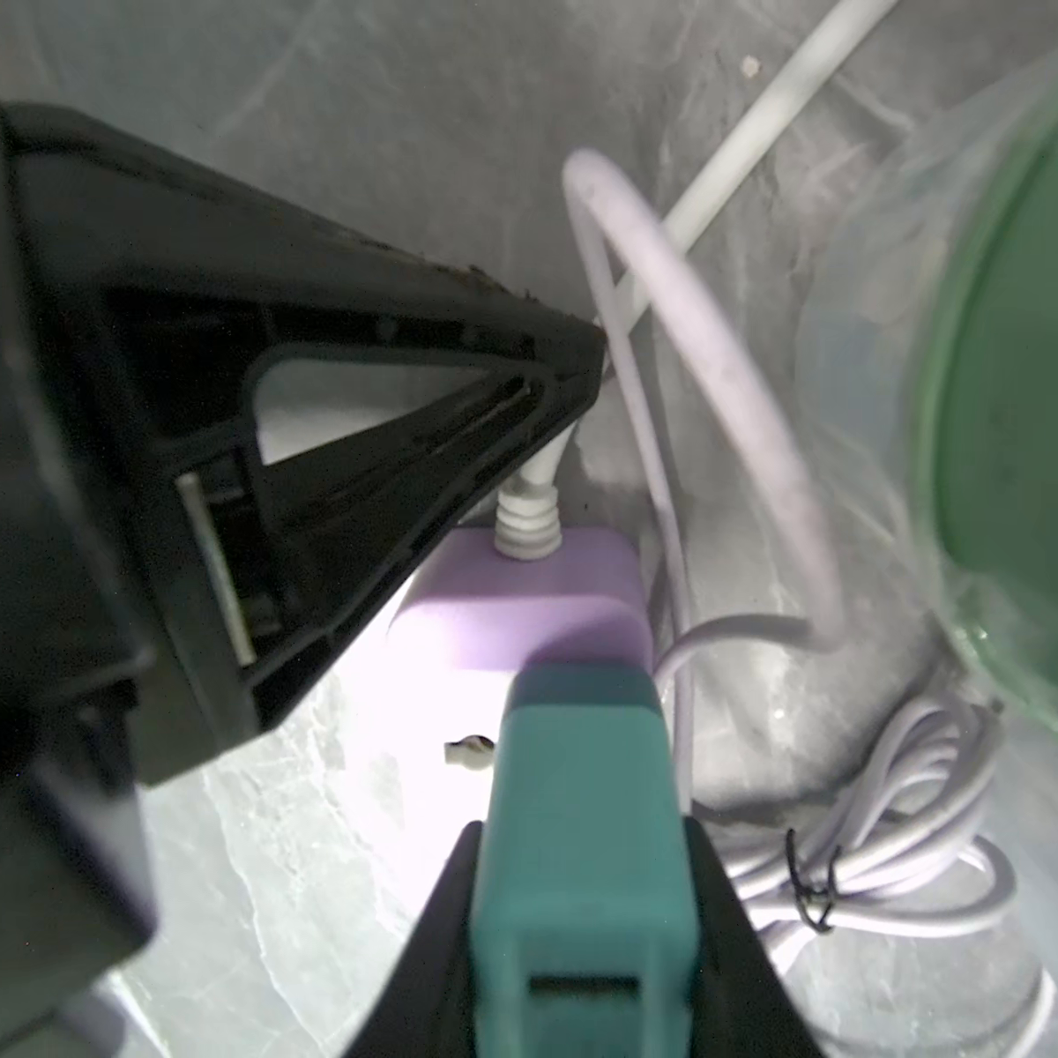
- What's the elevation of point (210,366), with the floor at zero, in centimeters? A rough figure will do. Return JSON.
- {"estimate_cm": 6}
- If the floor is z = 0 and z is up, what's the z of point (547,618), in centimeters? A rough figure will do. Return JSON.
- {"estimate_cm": 3}
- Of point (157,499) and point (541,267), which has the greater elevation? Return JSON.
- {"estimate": "point (157,499)"}
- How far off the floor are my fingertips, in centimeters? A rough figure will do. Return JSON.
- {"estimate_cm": 5}
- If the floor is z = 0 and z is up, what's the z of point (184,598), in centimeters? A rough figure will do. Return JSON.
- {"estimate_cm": 6}
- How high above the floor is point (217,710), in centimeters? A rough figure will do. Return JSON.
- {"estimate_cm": 6}
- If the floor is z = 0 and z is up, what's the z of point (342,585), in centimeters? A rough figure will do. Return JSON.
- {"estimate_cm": 4}
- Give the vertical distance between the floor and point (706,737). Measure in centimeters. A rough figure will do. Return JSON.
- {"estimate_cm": 0}
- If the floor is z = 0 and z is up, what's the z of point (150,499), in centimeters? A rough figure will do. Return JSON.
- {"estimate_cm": 7}
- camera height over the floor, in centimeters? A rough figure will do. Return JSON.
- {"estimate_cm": 12}
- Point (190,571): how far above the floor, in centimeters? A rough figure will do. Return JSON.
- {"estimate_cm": 6}
